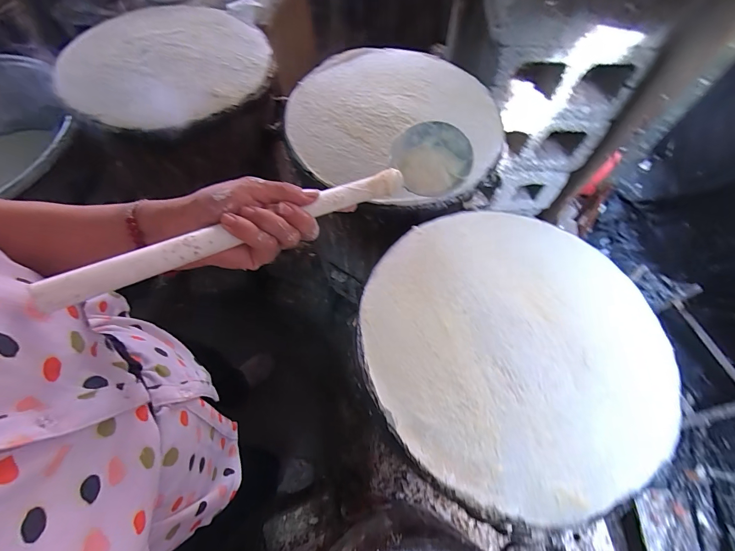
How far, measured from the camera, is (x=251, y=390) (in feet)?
3.728

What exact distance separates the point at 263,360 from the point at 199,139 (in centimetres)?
77.6

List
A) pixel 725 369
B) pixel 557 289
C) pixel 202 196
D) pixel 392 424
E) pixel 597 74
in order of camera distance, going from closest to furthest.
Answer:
1. pixel 202 196
2. pixel 392 424
3. pixel 557 289
4. pixel 597 74
5. pixel 725 369

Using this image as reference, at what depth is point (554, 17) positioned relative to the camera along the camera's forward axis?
2.480 feet

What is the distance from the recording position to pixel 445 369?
40.2 cm

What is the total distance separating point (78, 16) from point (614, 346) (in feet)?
4.368

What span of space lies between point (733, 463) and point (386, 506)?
1116 millimetres

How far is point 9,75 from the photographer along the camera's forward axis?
87.5 centimetres

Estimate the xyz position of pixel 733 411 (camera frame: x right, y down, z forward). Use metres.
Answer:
(1.119, 0.417, 1.049)

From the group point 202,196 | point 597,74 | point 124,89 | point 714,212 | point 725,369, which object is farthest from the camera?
point 714,212

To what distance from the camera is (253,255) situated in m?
0.285

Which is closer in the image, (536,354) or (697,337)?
(536,354)

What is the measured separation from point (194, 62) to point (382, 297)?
1.942 feet

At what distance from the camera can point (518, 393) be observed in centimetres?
39.0

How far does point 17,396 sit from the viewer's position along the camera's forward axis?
0.636 ft

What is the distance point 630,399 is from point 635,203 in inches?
56.94

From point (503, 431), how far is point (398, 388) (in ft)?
0.398

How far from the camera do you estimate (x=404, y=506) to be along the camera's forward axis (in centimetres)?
74.1

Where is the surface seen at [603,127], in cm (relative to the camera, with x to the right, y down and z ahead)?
(66.9, -42.0, 97.4)

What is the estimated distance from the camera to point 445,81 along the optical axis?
66.2cm

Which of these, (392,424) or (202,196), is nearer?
(202,196)

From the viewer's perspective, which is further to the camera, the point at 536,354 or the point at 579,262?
the point at 579,262

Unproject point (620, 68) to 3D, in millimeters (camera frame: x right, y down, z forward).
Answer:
(634, -518, 860)
